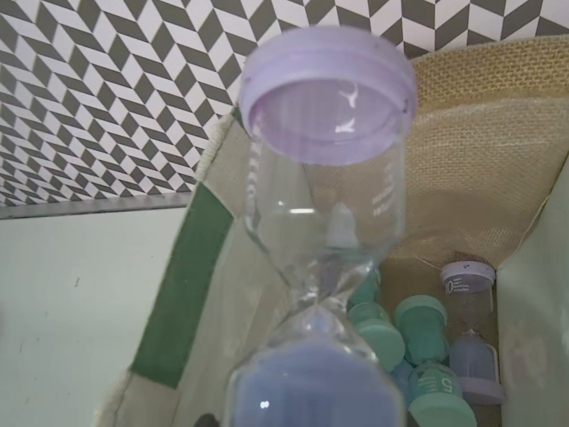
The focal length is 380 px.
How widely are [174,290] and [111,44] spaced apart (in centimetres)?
25.2

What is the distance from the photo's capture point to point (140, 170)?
0.453 meters

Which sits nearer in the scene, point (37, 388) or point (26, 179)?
point (37, 388)

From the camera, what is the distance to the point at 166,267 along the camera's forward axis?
14.6cm

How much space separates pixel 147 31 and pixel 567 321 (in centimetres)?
33.8

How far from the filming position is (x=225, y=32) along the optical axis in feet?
0.947

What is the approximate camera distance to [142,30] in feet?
0.978

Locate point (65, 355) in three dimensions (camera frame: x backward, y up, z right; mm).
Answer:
(-404, -145, -242)

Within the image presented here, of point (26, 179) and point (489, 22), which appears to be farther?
point (26, 179)

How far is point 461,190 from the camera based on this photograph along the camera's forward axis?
0.254 m

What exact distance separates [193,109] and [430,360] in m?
0.282

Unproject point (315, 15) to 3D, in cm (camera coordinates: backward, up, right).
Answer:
(-27.0, 13.1, 2.1)

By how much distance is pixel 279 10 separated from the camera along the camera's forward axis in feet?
0.882

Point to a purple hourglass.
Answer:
[322,277]

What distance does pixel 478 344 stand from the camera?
29.3cm

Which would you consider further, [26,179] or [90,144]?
[26,179]

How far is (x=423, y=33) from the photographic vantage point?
0.275 m

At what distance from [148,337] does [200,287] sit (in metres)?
0.032
